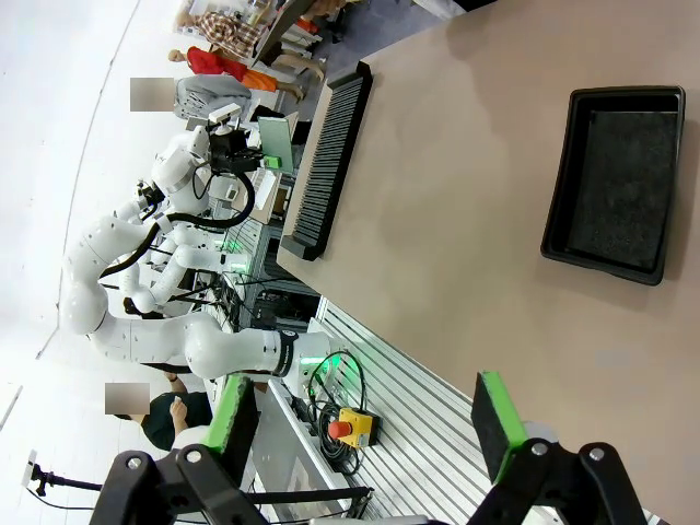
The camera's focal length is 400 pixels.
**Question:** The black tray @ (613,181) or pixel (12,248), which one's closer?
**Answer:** the black tray @ (613,181)

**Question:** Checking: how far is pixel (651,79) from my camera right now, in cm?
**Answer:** 29.0 centimeters

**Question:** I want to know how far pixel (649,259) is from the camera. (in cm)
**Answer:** 28.1 centimeters

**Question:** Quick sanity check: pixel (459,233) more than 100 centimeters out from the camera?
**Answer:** no

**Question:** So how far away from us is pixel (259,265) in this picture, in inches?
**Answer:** 81.5 inches

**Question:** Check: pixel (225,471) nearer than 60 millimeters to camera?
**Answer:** no

